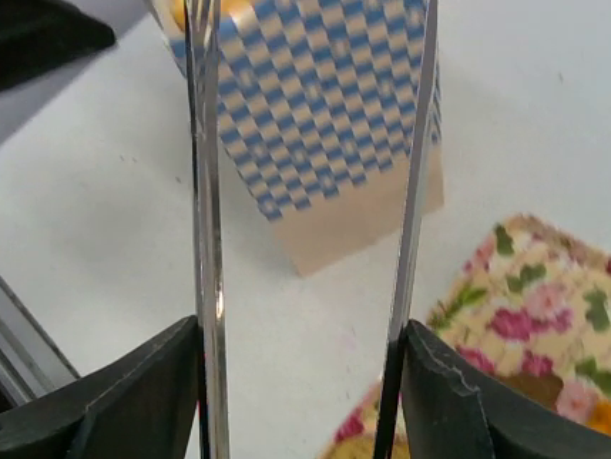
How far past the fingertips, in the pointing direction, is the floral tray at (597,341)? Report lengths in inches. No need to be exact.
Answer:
6
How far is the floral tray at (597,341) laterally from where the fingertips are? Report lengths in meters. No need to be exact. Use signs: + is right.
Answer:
0.22
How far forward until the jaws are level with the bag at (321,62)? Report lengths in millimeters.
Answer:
226
